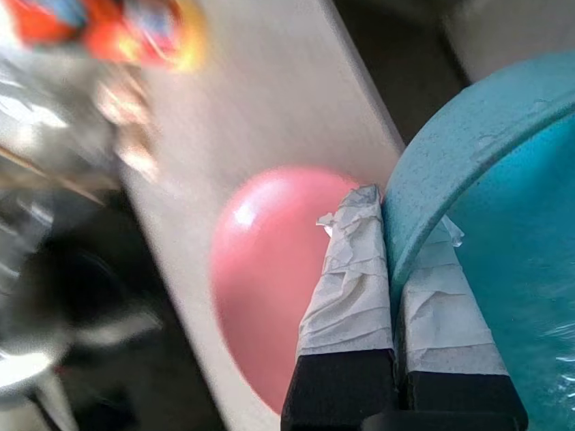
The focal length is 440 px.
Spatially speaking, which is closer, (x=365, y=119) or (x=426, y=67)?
(x=365, y=119)

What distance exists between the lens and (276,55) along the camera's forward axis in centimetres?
32.2

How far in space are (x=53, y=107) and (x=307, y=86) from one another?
28.4cm

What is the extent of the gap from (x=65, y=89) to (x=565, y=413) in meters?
0.473

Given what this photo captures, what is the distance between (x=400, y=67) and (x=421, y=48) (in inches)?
2.74

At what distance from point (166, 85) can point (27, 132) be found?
166 millimetres

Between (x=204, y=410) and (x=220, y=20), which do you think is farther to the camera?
(x=204, y=410)

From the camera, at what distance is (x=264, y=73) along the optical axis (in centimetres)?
33.2

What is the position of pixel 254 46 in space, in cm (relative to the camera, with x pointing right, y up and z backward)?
(-2.3, 12.5, -33.6)

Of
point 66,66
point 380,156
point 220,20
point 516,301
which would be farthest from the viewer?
point 66,66

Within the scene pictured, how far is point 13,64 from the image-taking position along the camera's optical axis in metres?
0.425

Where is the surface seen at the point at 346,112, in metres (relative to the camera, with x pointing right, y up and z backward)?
(0.039, 0.067, -0.290)

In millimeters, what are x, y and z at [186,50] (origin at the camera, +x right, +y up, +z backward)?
(-80, 134, -374)

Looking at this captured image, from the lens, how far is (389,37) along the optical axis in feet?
1.067

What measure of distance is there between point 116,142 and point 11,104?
0.320ft

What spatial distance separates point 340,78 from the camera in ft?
0.949

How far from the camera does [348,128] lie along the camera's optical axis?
0.291 m

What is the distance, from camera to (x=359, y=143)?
0.287 meters

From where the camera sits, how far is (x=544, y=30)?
1.272 feet

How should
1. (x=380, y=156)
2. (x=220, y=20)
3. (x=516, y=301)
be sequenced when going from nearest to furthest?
(x=516, y=301), (x=380, y=156), (x=220, y=20)

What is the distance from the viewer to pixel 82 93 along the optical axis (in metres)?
0.453

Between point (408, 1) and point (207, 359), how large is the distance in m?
0.383
